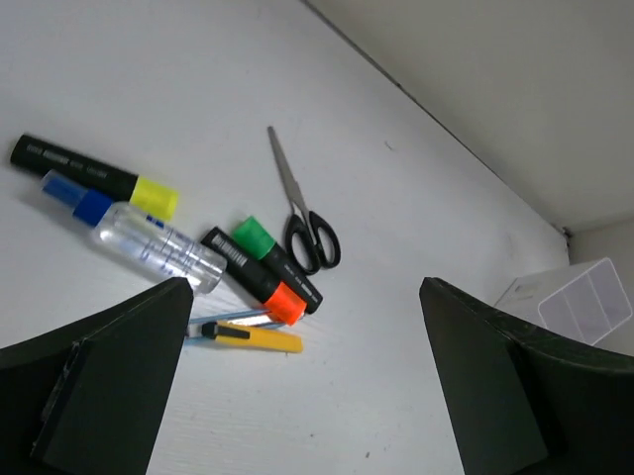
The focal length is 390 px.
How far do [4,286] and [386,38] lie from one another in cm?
52.0

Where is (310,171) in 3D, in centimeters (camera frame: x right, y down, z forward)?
(-1.0, -7.6, 41.6)

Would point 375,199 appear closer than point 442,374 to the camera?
No

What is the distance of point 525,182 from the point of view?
0.77 meters

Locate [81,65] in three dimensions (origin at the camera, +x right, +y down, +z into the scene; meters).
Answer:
(-0.183, -0.136, 0.294)

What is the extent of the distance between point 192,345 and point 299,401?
108 millimetres

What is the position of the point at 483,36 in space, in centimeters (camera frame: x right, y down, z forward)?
(21.8, -27.5, 50.9)

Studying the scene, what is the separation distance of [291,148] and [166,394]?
1.043 ft

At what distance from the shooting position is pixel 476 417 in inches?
3.89

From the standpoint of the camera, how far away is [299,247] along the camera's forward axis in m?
0.38

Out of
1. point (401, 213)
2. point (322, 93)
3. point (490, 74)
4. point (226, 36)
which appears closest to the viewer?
point (226, 36)

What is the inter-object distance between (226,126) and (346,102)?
0.610 feet

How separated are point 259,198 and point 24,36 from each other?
20.8 centimetres

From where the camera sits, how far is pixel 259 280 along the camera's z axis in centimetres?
32.2

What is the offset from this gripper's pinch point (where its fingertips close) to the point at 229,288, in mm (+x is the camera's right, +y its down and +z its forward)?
(-69, 22, 173)

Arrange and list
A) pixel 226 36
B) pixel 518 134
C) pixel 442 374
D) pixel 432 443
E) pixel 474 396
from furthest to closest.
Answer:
pixel 518 134 → pixel 432 443 → pixel 226 36 → pixel 442 374 → pixel 474 396

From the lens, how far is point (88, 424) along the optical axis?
8.5cm

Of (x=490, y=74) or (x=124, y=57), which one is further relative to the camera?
(x=490, y=74)

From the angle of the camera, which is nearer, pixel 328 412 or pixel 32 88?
pixel 32 88

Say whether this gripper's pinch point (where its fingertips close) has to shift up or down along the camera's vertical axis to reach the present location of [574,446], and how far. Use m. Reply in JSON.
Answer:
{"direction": "down", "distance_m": 0.018}

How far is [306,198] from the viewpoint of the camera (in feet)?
1.32

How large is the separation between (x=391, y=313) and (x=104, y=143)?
0.32 m

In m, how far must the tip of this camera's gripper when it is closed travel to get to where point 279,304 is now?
0.18

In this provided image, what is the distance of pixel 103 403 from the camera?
9.1 cm

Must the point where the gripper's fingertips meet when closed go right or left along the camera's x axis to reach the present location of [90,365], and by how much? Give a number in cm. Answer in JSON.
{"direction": "left", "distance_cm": 4.5}

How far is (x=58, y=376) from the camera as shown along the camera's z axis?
0.248 ft

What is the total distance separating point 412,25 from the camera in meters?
0.51
